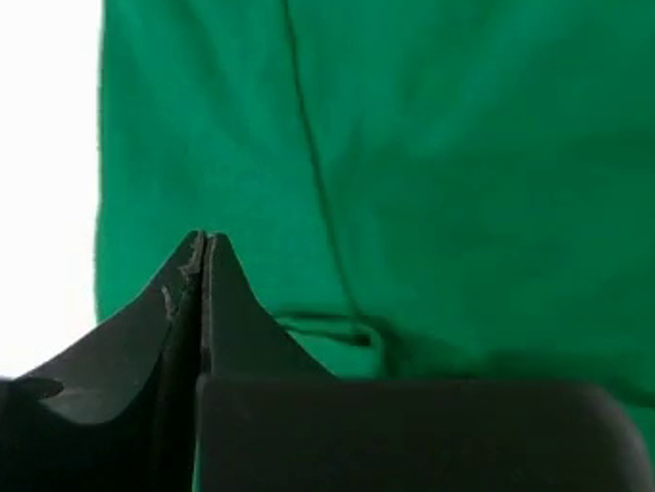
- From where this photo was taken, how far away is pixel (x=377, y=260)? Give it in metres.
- The z-distance from the camera to pixel (x=377, y=260) is 0.210 m.
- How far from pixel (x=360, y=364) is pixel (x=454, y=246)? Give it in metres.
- The distance from pixel (x=454, y=246) to pixel (x=360, y=364) is 0.042 m.
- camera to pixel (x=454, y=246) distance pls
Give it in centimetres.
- Looking through the camera, pixel (x=454, y=246) is about 20.4 cm away.
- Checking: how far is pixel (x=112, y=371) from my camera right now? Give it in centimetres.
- The estimated depth of pixel (x=112, y=371) from the camera is 8.3 cm.
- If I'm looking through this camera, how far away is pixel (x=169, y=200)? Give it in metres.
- Measured from the camera, pixel (x=169, y=200) is 0.226 m away.
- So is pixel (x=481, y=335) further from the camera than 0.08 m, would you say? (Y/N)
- Y
